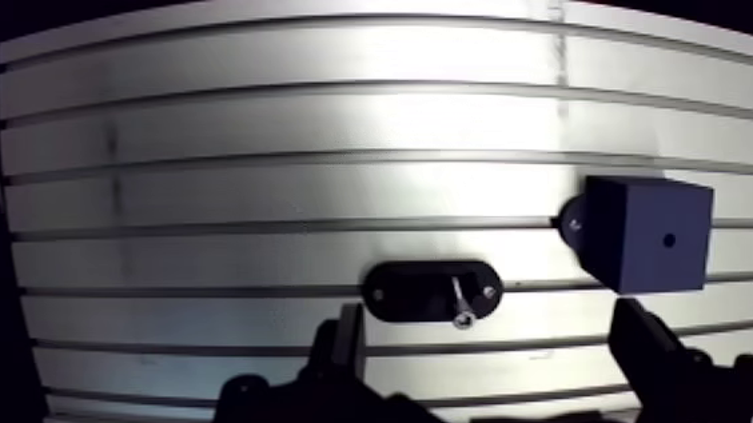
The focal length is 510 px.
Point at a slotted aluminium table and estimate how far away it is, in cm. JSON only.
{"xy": [238, 160], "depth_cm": 36.0}
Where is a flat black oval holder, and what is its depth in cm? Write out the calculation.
Position in the image: (433, 292)
Endpoints: (362, 294), (504, 292)
Apparent size = √((504 - 362)² + (294 - 292)²) = 142 px
Real size ≈ 10.5 cm
Distance from the camera = focal length × real size / apparent size = 510 × 10.5 / 142 = 37.7 cm
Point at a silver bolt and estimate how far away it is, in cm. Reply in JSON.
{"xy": [459, 299], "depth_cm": 36.3}
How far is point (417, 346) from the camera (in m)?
0.401
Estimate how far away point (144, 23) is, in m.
0.326
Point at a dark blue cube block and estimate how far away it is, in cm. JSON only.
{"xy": [649, 236], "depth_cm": 31.3}
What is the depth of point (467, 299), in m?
0.372
